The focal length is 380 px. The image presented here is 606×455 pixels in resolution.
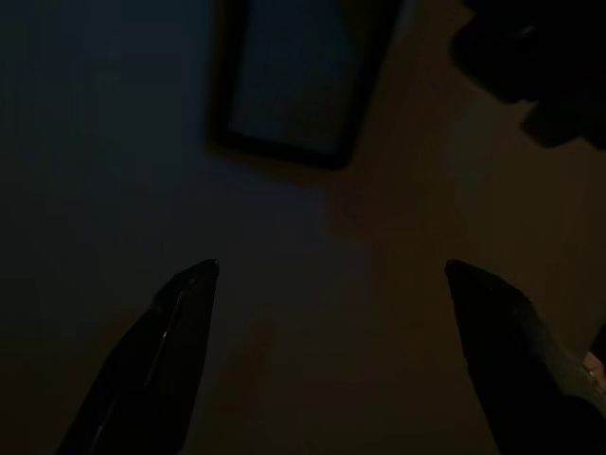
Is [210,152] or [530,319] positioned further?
[210,152]

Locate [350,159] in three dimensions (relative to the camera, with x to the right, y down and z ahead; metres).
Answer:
(0.031, -0.045, 0.244)

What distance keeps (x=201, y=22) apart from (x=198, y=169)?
0.249 ft

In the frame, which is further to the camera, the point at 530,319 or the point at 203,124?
the point at 203,124

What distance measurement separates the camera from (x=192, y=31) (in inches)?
7.32

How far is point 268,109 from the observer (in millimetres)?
216

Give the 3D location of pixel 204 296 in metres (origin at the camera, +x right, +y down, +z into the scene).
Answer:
(-0.025, 0.017, 0.098)

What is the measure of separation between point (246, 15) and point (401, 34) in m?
0.090

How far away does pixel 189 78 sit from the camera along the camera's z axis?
0.196m

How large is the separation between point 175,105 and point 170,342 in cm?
15.8

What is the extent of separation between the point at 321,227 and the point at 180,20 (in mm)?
145

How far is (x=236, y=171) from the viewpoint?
227mm

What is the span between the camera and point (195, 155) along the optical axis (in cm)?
21.5

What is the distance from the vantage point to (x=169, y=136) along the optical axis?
0.207 meters

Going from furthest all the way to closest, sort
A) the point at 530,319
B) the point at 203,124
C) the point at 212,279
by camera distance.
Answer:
1. the point at 203,124
2. the point at 212,279
3. the point at 530,319

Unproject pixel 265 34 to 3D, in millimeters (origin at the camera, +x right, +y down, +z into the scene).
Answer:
(-19, -102, 197)

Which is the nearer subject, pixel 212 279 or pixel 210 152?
pixel 212 279

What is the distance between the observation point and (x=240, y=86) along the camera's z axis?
0.674 ft

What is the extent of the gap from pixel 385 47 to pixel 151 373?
0.214 metres

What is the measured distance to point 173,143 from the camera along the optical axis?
0.686 feet

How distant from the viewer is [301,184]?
0.243 m

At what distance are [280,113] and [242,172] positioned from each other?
0.136 feet

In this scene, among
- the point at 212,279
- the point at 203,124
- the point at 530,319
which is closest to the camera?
the point at 530,319
